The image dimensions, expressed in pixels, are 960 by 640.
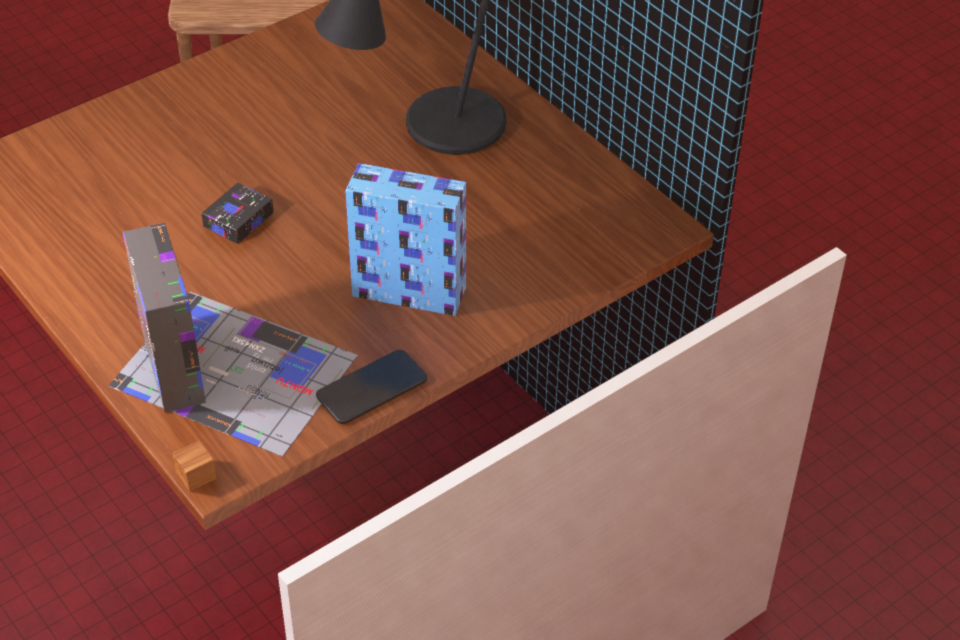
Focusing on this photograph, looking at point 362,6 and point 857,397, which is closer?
point 362,6

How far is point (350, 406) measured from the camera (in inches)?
93.33

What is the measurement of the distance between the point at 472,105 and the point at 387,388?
63.4 cm

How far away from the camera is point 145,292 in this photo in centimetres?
224.8

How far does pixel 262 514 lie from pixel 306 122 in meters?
0.803

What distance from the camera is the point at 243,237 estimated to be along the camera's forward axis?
2.615 meters

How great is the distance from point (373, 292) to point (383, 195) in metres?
0.196

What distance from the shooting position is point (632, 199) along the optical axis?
2690 millimetres

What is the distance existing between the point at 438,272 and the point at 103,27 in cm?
211.7

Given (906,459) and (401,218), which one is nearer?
(401,218)

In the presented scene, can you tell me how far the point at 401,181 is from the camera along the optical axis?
2.395 m

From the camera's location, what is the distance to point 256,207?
103.35 inches

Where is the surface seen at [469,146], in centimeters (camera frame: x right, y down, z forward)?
(-1.7, -28.1, 275.1)

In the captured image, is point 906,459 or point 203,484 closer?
point 203,484

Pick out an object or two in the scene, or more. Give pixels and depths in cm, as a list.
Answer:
- cube [194, 465]: 225.5 cm

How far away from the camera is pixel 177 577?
10.167 ft

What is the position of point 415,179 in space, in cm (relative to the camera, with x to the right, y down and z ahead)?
(-9.1, -19.9, 239.8)

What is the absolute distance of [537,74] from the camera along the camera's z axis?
2.851 m
